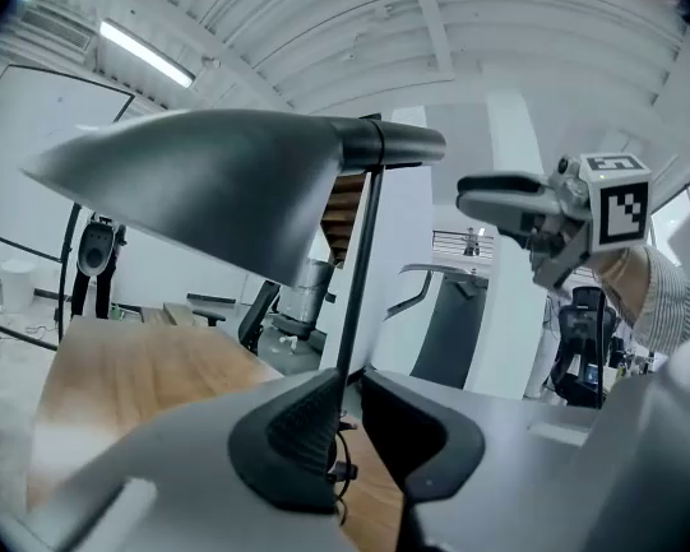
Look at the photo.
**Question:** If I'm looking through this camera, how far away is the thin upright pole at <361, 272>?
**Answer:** 0.151 meters

